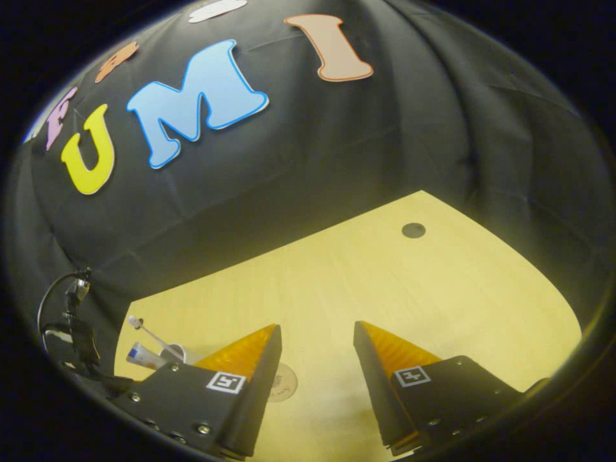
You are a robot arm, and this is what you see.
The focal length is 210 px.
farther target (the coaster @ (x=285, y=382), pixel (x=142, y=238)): pixel (x=142, y=238)
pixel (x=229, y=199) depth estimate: 484 millimeters
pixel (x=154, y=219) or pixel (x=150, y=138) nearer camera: pixel (x=150, y=138)
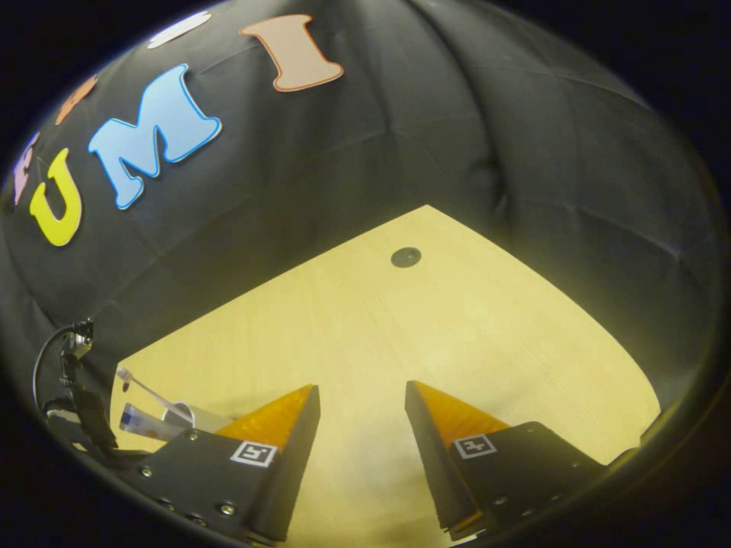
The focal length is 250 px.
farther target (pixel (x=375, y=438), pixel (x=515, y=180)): pixel (x=515, y=180)
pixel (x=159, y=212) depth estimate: 387 millimeters
